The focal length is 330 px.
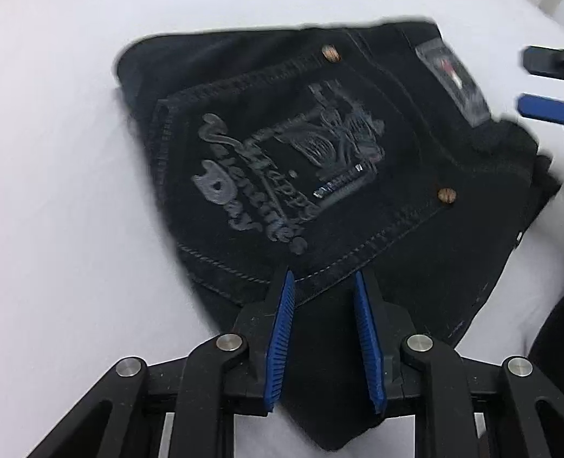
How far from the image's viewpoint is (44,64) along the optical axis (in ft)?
0.893

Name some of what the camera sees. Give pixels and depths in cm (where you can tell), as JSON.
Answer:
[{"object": "white bed", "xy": [62, 115], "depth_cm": 23.1}, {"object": "leather label", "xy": [452, 83]}]

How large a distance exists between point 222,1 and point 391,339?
1.477ft

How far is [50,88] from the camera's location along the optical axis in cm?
25.0

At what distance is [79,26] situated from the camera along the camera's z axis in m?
0.317

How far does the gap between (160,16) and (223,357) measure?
0.413 meters

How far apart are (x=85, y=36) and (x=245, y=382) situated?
41.7 centimetres

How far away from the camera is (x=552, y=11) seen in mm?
1285

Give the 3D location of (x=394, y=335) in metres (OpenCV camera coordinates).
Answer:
(0.029, 0.028, 0.082)

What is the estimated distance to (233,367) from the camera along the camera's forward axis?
7.4cm

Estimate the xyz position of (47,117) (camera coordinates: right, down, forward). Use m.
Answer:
(-0.207, -0.088, 0.229)

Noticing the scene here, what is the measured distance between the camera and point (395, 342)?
7.9cm

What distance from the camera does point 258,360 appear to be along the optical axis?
2.98 inches

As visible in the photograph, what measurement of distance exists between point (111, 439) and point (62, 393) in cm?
12.4

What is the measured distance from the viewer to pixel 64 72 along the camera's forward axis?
10.45 inches
